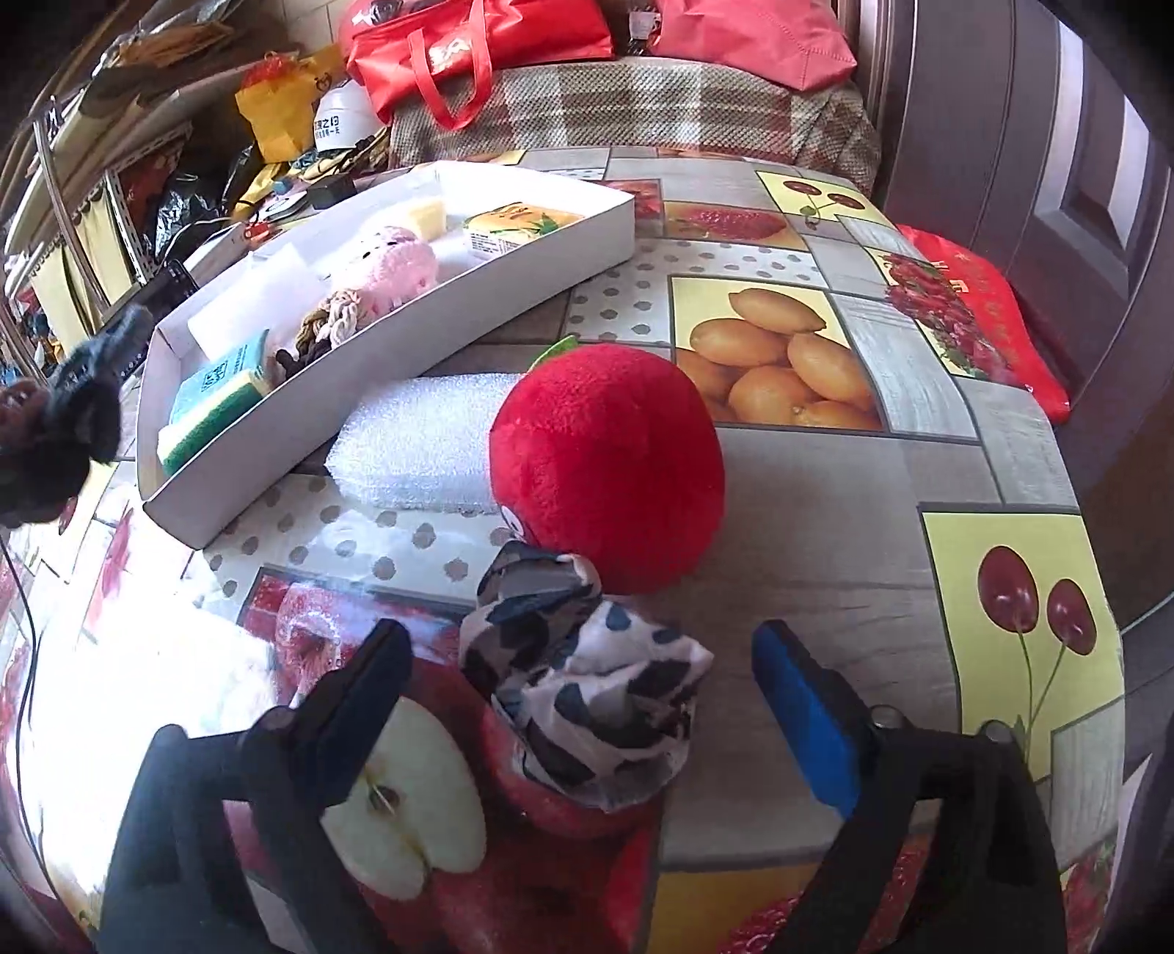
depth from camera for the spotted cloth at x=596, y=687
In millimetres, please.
71 millimetres

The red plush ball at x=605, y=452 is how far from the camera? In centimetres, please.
10 centimetres

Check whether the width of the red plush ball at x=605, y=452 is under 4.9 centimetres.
no

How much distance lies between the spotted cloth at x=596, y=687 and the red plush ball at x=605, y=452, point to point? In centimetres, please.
5 centimetres

